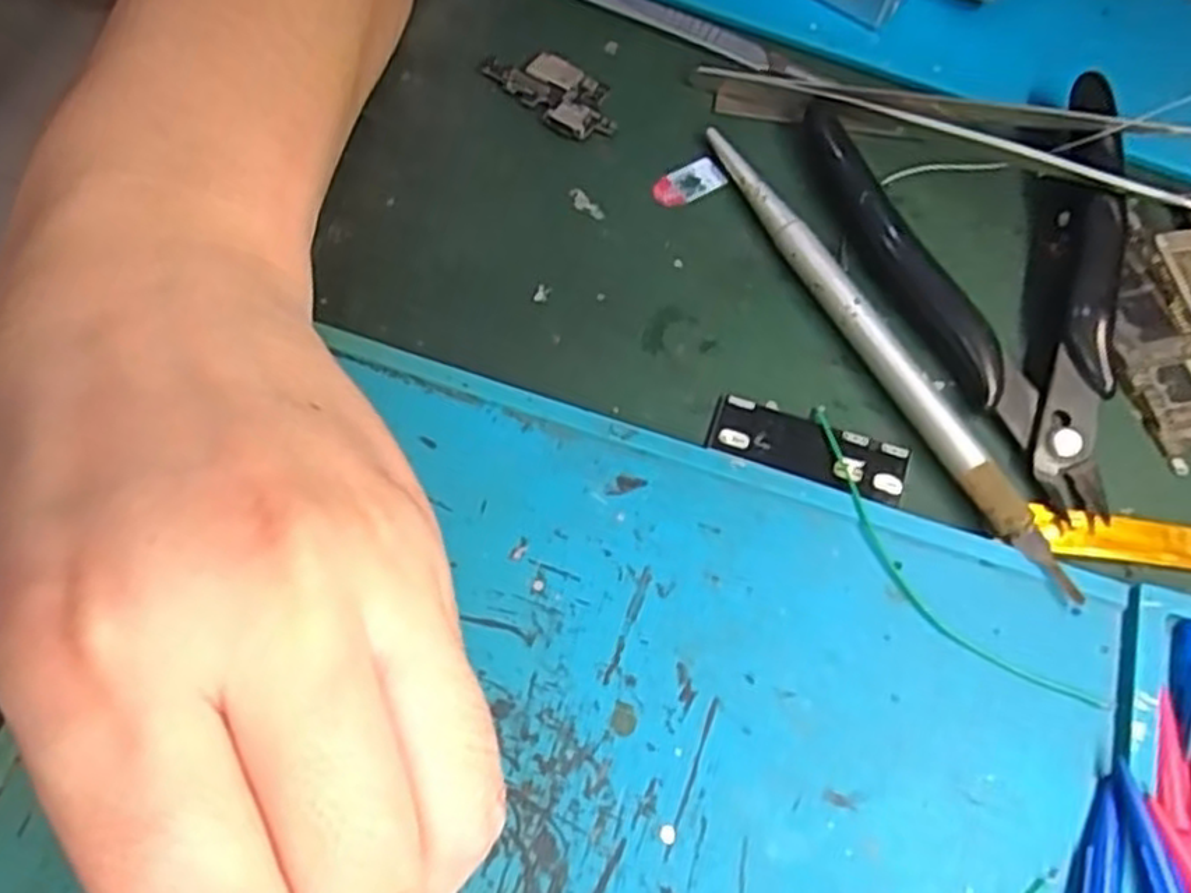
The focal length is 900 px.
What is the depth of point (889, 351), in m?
0.212
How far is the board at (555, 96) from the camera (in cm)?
25.6
